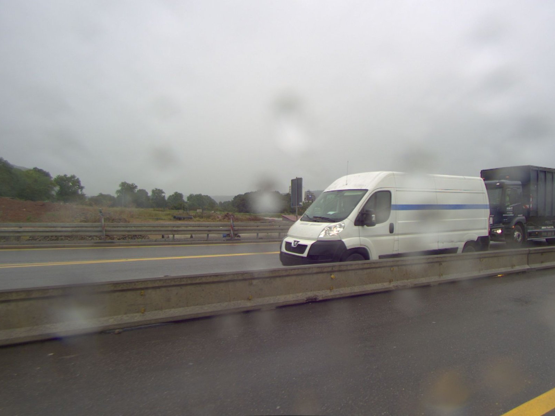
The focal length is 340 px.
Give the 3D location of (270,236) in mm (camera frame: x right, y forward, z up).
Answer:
(-349, 18663, -1490)

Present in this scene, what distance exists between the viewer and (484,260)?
813cm

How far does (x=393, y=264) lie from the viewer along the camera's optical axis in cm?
663

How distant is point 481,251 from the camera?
7.97 metres

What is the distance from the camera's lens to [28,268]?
8.42 meters

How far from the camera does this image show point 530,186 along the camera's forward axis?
16.2 metres

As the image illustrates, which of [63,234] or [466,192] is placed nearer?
[466,192]

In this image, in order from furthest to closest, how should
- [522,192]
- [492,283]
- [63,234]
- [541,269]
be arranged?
[63,234] > [522,192] > [541,269] > [492,283]

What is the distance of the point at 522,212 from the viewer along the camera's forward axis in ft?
52.3

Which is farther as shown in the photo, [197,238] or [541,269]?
[197,238]

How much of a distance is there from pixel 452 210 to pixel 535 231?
39.5ft

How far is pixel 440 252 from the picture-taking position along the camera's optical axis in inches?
323

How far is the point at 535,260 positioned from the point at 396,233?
4.89 metres

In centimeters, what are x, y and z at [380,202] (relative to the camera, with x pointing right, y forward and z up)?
(231, 755, 12)

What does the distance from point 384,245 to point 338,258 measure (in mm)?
1153

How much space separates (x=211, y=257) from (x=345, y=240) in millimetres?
4770

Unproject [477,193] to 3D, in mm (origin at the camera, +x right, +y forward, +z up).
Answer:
(5541, 9286, 390)

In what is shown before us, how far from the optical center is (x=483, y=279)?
316 inches

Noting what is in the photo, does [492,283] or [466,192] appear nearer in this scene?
[492,283]

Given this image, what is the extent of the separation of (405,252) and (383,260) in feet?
4.83

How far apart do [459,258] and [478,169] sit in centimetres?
264

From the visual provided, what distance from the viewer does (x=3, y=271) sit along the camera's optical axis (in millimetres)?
7819

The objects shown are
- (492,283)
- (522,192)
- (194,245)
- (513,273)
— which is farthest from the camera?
(522,192)
